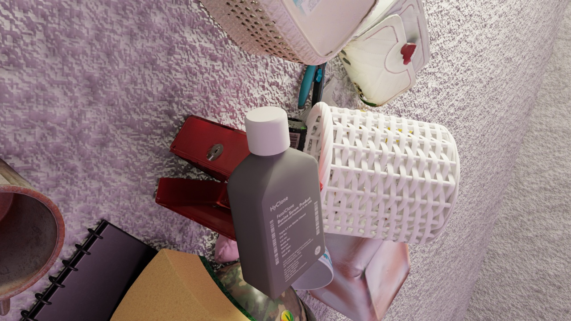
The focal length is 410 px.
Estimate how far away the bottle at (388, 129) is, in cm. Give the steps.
Endpoints: (359, 110), (413, 134)
Real size: about 10.8 cm
Size in pixels = sqrt((413 - 359)^2 + (134 - 110)^2) = 59 px
Distance from the camera = focal length * real size / size in pixels = 410 * 10.8 / 59 = 75.1 cm
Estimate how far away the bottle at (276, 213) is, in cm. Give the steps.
Endpoints: (259, 107), (278, 296)
Real size: about 17.8 cm
Size in pixels = sqrt((278 - 259)^2 + (296 - 107)^2) = 190 px
Distance from the camera = focal length * real size / size in pixels = 410 * 17.8 / 190 = 38.4 cm
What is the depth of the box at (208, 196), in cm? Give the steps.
Endpoints: (224, 124), (193, 221)
Real size: about 12.2 cm
Size in pixels = sqrt((224 - 193)^2 + (221 - 124)^2) = 102 px
Distance from the camera = focal length * real size / size in pixels = 410 * 12.2 / 102 = 49.0 cm
